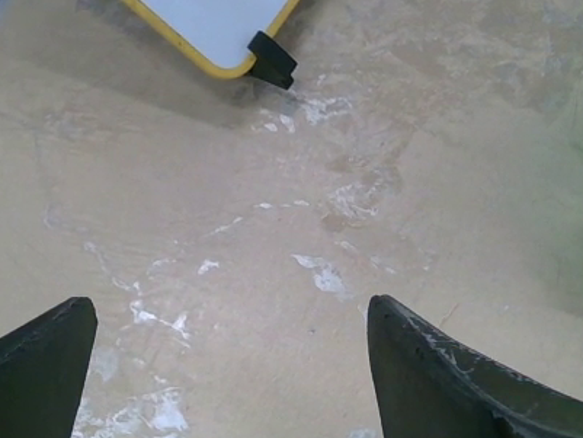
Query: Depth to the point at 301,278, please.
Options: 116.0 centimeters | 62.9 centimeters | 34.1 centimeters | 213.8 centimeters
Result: 34.1 centimeters
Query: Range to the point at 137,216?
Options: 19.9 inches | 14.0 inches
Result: 14.0 inches
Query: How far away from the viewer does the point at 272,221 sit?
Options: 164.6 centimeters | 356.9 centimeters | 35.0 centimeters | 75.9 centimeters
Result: 35.0 centimeters
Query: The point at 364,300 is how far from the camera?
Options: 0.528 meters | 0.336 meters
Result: 0.336 meters
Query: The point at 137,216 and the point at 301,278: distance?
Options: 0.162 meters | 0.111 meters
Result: 0.111 meters
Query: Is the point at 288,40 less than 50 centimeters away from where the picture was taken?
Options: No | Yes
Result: Yes
